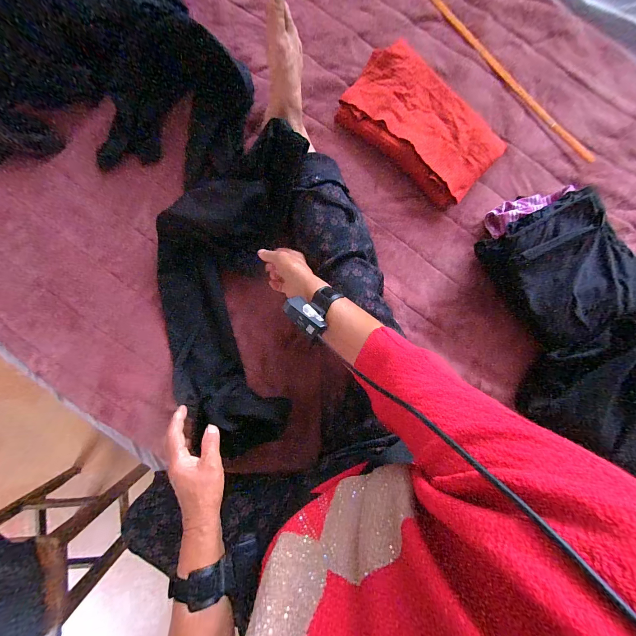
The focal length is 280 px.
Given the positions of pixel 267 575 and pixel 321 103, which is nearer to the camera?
pixel 267 575

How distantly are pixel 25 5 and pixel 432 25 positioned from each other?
0.779 m

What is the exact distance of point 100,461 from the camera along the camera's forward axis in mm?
1201

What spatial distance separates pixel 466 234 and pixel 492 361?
0.265 meters

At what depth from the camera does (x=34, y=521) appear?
1009mm

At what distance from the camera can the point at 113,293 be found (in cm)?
55.7

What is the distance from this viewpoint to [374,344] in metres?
0.352

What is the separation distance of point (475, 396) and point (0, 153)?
38.25 inches

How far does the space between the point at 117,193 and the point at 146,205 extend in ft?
0.223

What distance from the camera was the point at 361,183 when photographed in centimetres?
58.6

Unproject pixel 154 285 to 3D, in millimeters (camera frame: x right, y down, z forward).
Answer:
(-315, -62, 547)

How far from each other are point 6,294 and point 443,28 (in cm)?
104.5

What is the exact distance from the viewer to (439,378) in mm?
282

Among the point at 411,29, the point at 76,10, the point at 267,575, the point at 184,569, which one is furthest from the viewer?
the point at 411,29

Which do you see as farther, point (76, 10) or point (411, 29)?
point (411, 29)

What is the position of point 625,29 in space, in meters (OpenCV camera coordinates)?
(0.642, -0.603, 0.591)

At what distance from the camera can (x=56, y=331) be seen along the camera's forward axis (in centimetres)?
55.7

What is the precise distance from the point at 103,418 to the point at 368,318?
0.555 meters

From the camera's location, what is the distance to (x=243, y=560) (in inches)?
13.92

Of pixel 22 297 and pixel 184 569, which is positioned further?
pixel 22 297

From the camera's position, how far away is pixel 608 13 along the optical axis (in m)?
0.591

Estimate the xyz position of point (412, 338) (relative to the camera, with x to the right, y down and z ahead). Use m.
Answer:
(0.193, 0.042, 0.578)

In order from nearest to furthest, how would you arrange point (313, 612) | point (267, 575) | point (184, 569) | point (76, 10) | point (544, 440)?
point (544, 440) < point (313, 612) < point (267, 575) < point (184, 569) < point (76, 10)
